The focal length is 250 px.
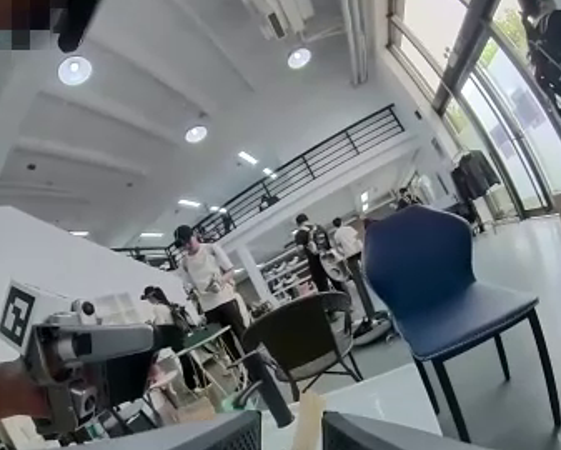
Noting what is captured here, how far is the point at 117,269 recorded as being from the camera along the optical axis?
13.477ft

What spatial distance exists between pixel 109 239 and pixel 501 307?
8.52 metres

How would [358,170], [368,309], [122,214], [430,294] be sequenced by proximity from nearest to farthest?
[430,294] < [368,309] < [358,170] < [122,214]

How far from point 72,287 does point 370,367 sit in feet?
13.33

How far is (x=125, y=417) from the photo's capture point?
1.33m

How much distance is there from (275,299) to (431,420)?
605.8 cm

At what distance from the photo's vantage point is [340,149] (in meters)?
6.20

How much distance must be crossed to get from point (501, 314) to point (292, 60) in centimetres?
598.2

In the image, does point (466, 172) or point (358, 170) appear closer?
point (466, 172)

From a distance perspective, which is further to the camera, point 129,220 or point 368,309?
point 129,220

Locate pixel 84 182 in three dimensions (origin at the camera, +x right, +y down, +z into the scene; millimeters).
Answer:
(-4932, -1313, 5687)

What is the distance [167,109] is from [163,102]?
0.662 feet

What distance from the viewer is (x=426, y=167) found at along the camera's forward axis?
5.73m

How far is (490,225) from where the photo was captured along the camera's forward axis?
391.1 centimetres

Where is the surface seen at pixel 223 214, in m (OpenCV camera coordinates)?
(-1.542, -0.321, 6.938)

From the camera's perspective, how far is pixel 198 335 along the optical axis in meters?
1.69

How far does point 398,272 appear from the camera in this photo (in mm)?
895

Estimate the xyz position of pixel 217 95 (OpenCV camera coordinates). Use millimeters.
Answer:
(-1499, -3127, 5956)

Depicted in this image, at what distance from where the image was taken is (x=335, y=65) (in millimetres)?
6026

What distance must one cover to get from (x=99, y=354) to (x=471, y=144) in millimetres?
5459

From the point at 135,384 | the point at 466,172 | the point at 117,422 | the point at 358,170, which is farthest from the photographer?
the point at 358,170

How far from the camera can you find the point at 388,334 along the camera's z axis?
5.597 ft

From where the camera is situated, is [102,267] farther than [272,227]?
No
